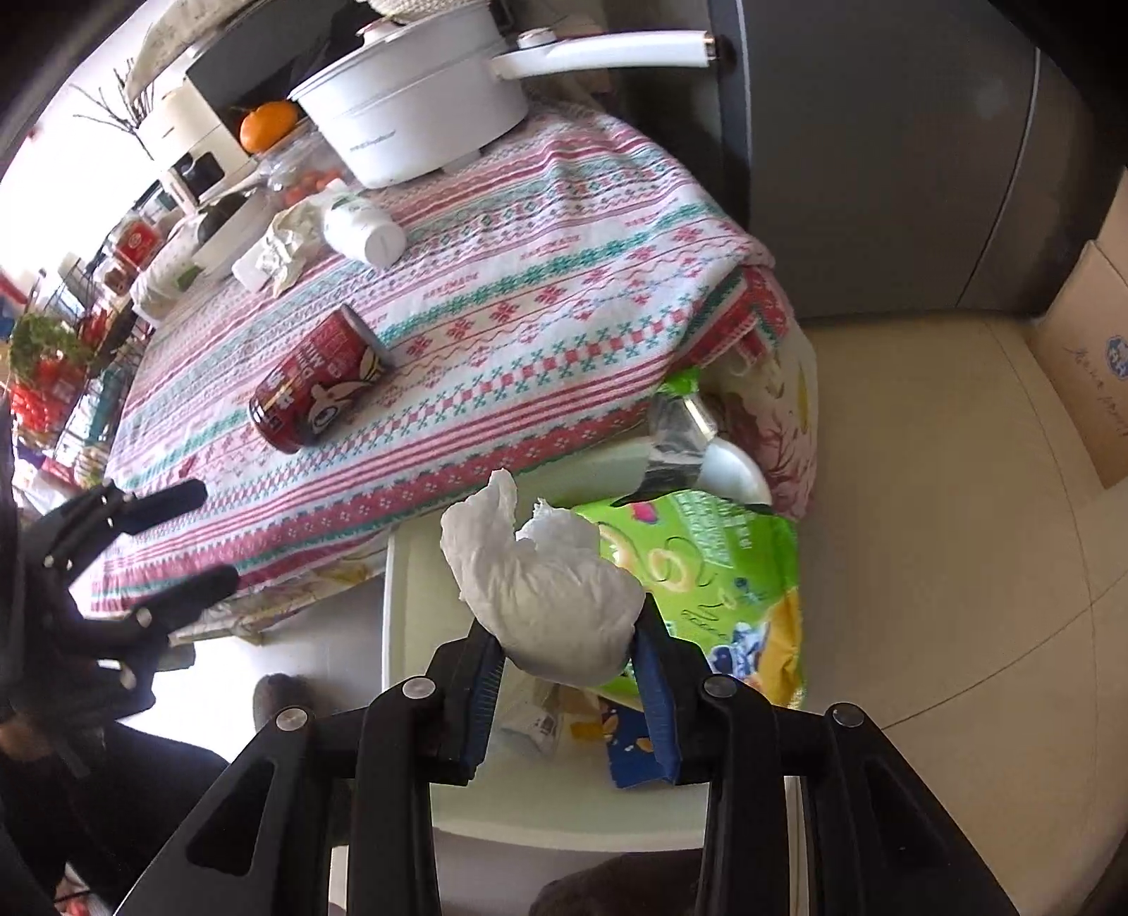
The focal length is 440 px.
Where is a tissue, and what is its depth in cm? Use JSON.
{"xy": [562, 609], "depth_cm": 10.0}
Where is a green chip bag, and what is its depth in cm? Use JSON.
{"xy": [718, 567], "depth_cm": 18.8}
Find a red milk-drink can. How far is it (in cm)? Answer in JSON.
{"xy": [338, 363], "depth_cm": 20.4}
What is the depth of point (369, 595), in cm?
54.4
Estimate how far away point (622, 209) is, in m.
0.24
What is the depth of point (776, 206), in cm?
32.2
